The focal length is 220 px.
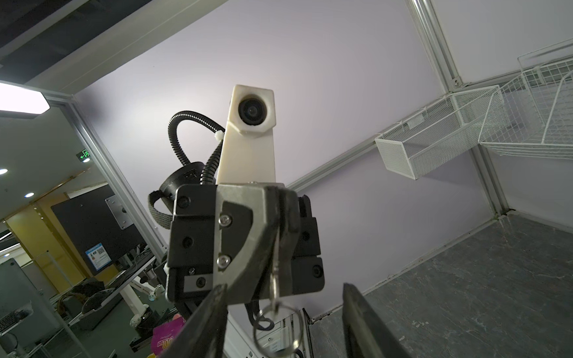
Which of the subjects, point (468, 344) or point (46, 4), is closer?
point (468, 344)

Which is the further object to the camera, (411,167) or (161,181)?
(161,181)

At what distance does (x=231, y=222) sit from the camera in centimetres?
13.3

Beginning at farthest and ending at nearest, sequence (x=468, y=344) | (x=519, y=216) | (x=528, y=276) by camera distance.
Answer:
(x=519, y=216), (x=528, y=276), (x=468, y=344)

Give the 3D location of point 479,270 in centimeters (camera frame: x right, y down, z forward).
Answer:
(49.9, 22.1, 58.8)

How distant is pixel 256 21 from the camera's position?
2.053 feet

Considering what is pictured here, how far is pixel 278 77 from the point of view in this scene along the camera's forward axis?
0.654m

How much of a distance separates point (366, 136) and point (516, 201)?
0.489 meters

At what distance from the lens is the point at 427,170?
55.8cm

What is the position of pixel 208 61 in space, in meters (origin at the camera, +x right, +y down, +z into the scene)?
(-0.231, -0.325, 0.638)

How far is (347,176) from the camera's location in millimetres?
717

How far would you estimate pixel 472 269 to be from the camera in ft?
1.967

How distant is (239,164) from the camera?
0.160 meters

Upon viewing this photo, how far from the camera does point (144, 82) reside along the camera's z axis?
2.098 ft

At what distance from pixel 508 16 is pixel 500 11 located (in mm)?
20

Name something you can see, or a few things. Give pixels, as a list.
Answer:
- key [275, 285]

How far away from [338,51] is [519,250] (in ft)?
2.264

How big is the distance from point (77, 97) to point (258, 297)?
846mm
